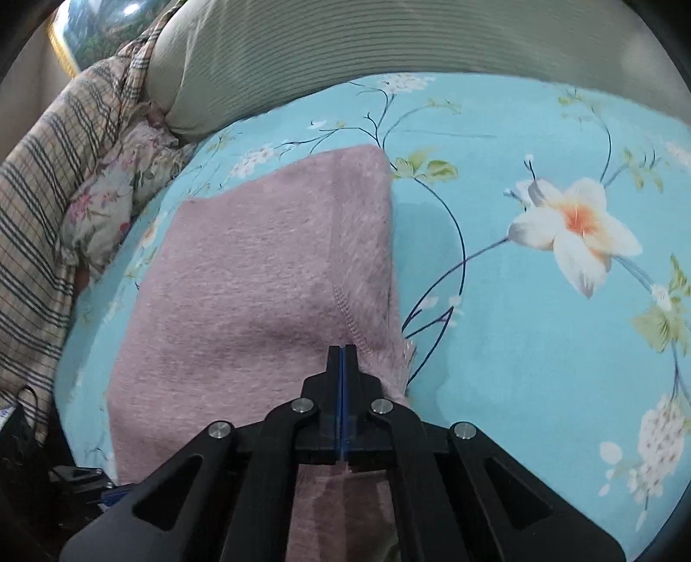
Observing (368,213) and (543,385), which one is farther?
(368,213)

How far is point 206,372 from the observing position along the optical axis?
12.7cm

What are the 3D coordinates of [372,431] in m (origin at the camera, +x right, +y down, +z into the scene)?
(0.009, 0.043, 0.071)

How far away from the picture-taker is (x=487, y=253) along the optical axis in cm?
15.4

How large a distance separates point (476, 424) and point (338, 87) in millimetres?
435

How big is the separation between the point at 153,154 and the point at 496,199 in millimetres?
666

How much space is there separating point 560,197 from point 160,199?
2.127ft

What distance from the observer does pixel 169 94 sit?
0.393 metres

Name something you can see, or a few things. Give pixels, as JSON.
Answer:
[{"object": "floral pillow", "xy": [112, 190]}, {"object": "plaid blanket", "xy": [48, 173]}, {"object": "grey-green ribbed bolster", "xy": [389, 43]}]

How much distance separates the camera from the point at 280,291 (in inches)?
5.29

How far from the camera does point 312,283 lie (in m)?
0.129

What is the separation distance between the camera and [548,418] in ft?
0.271

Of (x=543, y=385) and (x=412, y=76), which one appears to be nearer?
(x=543, y=385)

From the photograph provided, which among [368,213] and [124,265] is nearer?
[368,213]

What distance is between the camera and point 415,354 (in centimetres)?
13.7

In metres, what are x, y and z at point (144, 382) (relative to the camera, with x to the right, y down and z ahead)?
(-0.129, 0.063, 0.129)

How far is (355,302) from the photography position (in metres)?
0.117

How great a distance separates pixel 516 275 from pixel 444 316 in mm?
53
